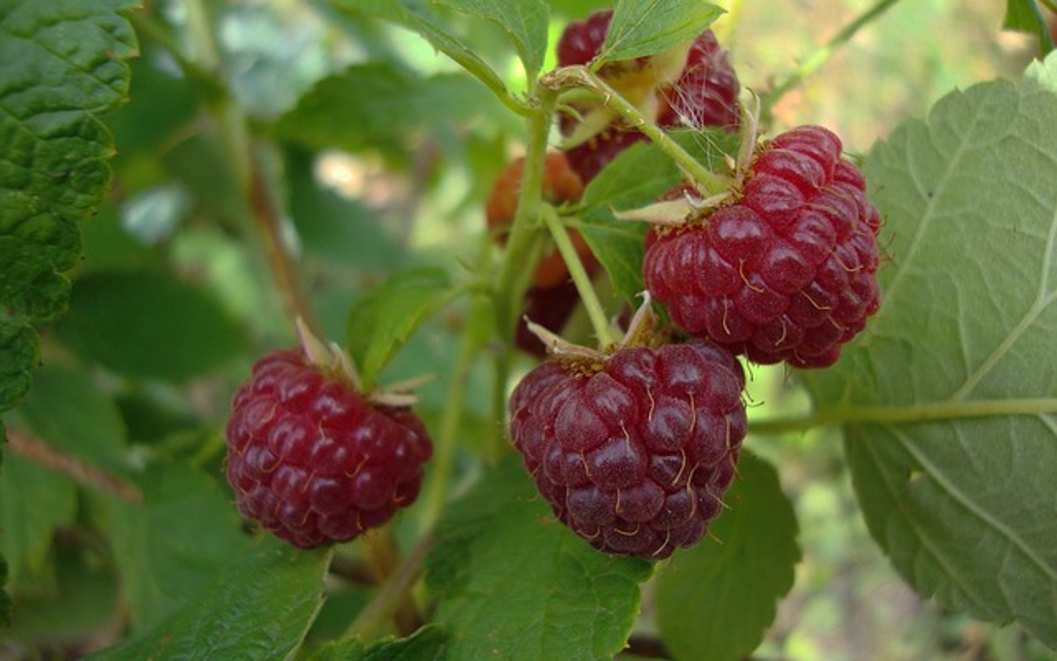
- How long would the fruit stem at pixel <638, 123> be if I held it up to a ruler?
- 0.7 inches
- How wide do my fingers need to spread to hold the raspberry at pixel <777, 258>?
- 0.8 inches
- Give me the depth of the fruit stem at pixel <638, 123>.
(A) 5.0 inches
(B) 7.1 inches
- A
